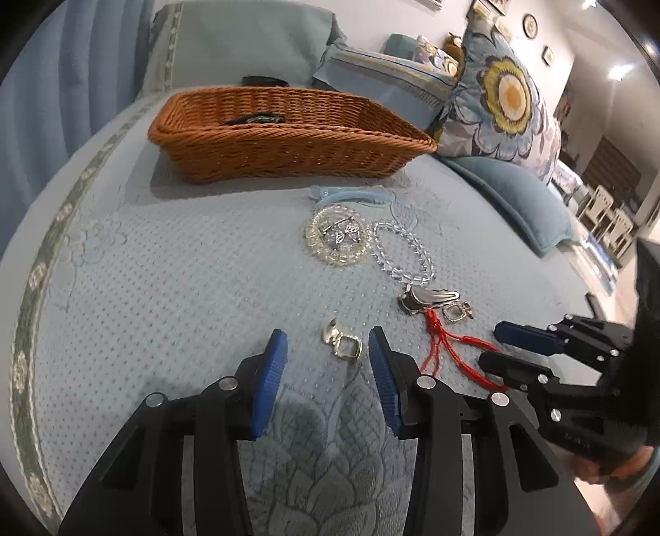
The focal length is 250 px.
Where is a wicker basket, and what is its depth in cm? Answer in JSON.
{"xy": [289, 136], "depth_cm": 17.2}
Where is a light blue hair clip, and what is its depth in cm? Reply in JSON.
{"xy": [355, 194], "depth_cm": 22.2}
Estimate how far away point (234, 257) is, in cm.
15.6
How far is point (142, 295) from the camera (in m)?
0.12
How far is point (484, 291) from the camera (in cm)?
19.3
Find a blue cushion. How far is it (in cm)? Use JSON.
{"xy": [520, 198], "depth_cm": 35.9}
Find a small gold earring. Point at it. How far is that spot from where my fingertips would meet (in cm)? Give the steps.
Where the fingertips would meet: pixel (329, 338), depth: about 13.1 cm
Small gold earring: pixel (342, 344), depth: about 13.5 cm
Forward = object depth - fingertip depth = 13.5 - 13.1 = 0.4 cm
Right of the fingertips: about 0.7 cm
Down from the fingertips: about 0.5 cm
Straight-line distance = sqrt(forward^2 + right^2 + down^2) = sqrt(0.4^2 + 0.7^2 + 0.5^2) = 0.9 cm
